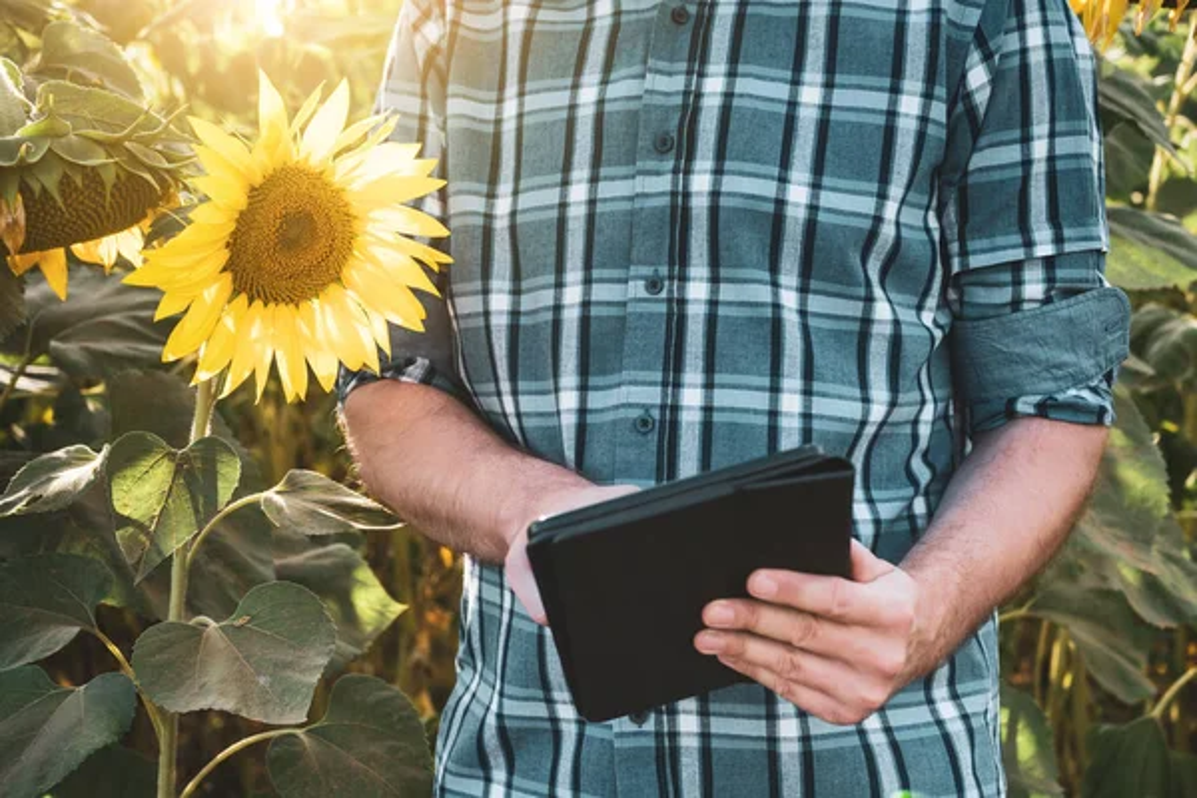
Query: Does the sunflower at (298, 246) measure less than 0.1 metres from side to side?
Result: No
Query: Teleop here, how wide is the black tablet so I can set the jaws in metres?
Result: 0.12 metres
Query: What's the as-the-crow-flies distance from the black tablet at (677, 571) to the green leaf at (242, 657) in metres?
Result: 0.31 metres
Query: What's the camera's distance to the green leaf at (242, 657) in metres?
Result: 1.41 metres
